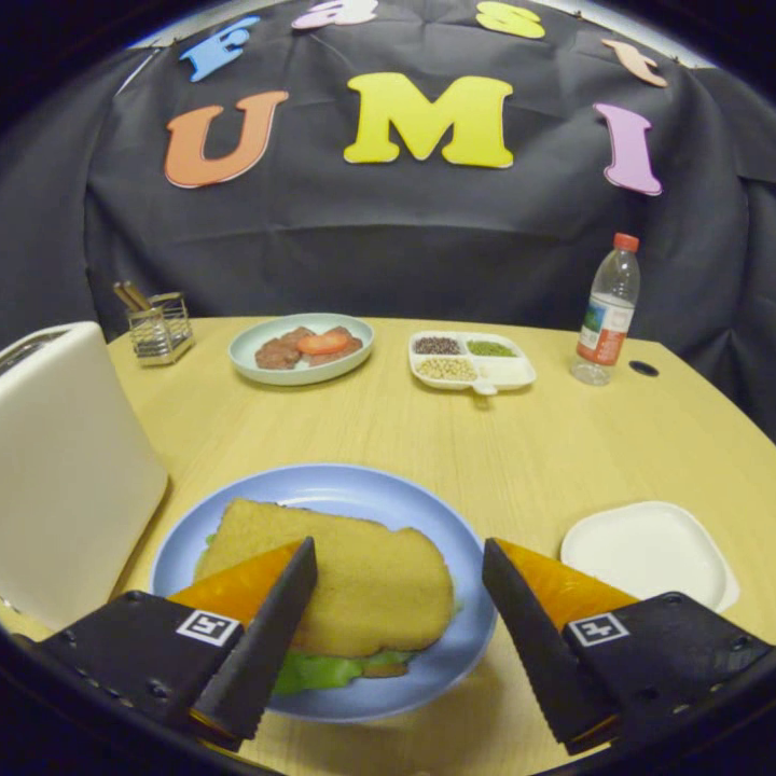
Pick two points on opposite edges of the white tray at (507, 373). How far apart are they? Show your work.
Real span ≈ 16.5 cm
Edges: (409, 360), (532, 365)
Span in pixels = sqrt((532 - 409)^2 + (365 - 360)^2) = 123 px
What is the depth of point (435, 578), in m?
0.150
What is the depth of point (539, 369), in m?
0.473
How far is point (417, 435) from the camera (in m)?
0.331
